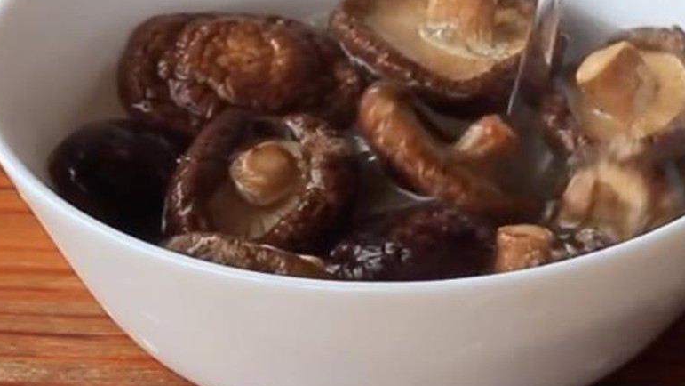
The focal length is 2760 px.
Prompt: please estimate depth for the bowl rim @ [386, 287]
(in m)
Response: 0.476 meters

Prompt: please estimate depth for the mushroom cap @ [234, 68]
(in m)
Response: 0.576 meters

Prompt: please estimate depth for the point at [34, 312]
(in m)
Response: 0.554 meters

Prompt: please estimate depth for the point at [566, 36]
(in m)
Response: 0.605 meters

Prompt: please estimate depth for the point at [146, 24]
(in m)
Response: 0.590 meters

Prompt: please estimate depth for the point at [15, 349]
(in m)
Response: 0.544 meters

